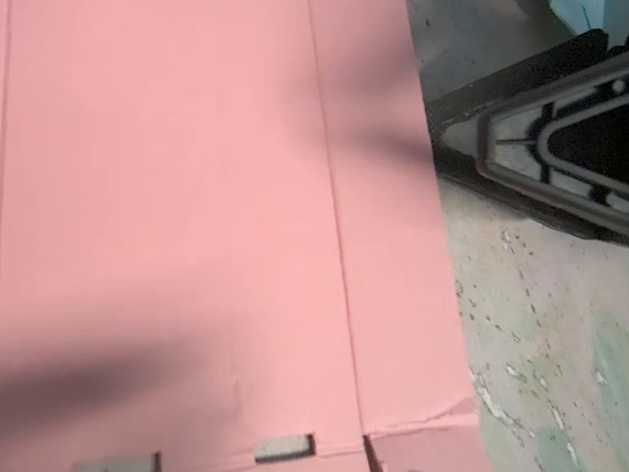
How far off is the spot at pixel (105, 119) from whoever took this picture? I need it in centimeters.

Its depth is about 12.7 cm.

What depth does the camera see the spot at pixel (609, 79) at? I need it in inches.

It's 6.2 in away.

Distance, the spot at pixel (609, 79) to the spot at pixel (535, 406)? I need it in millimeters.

That's roughly 119 mm.

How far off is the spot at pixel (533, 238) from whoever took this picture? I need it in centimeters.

It's 26.1 cm away.

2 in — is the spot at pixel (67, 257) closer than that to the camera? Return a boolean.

False

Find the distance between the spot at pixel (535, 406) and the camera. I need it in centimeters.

The depth is 23.2 cm.

